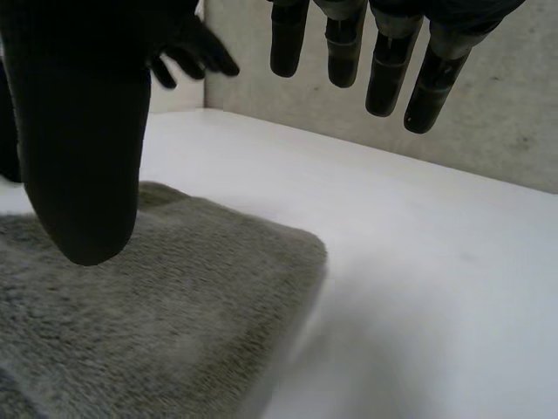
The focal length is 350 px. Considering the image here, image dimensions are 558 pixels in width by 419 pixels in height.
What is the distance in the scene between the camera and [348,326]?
9.82 inches

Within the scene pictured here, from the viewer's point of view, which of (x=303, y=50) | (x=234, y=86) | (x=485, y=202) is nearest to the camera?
(x=485, y=202)

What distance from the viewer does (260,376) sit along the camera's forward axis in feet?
0.65

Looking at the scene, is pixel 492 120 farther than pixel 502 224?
Yes

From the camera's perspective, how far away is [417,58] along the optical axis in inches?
25.38

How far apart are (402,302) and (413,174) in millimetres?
375

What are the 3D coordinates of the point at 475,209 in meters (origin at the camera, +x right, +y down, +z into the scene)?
(0.278, 0.003, 0.475)

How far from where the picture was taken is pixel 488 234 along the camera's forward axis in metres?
0.41

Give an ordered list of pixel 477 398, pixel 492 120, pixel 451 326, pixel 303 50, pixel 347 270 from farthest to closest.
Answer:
pixel 303 50
pixel 492 120
pixel 347 270
pixel 451 326
pixel 477 398

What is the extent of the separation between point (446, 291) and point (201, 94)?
85.9cm

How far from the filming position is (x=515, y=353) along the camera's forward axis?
9.40 inches

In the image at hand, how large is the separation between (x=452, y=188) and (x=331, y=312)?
0.39 m

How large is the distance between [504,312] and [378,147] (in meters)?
0.51

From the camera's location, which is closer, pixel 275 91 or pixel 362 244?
pixel 362 244

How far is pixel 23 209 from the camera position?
1.181 ft

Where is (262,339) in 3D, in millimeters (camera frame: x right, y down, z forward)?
(-8, 85, 221)

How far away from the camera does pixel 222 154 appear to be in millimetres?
589

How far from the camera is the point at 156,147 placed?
1.973ft

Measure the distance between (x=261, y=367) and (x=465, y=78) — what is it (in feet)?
2.04

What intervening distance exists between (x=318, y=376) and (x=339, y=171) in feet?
1.31

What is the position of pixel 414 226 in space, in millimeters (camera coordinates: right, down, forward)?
(164, 23, 405)

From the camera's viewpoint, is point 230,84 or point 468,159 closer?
point 468,159

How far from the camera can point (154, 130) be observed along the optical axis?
71.4 cm
